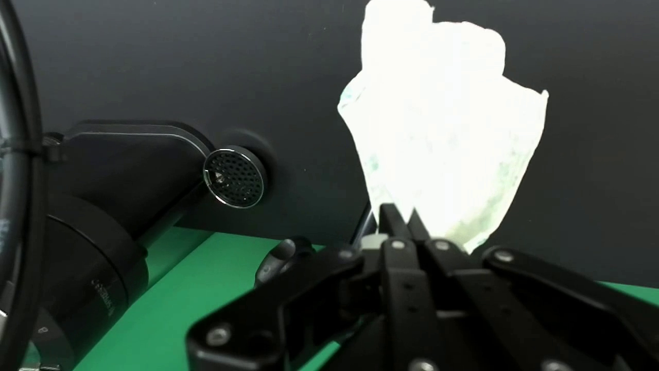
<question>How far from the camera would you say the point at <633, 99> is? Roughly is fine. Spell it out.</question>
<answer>Thirty-seven centimetres.</answer>
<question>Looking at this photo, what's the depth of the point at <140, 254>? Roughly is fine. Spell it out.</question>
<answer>Thirty-seven centimetres.</answer>
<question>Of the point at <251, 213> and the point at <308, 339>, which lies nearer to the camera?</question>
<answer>The point at <308, 339>.</answer>
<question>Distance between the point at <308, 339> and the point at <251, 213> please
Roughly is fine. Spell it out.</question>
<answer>Forty-eight centimetres.</answer>
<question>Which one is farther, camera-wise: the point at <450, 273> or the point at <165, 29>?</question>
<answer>The point at <165, 29>.</answer>
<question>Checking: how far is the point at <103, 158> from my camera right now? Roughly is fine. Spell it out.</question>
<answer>Forty-seven centimetres.</answer>
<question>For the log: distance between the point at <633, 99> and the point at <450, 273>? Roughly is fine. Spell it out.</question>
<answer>Thirty-nine centimetres.</answer>
